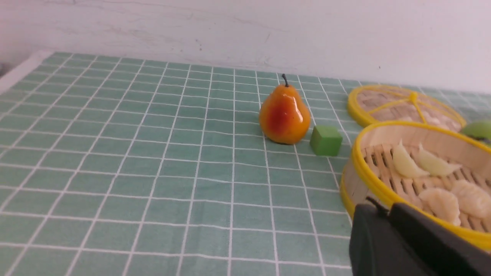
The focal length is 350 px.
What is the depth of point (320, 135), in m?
0.511
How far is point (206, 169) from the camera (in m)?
0.461
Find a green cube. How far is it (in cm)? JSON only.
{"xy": [326, 138], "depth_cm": 51.0}
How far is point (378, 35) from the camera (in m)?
0.735
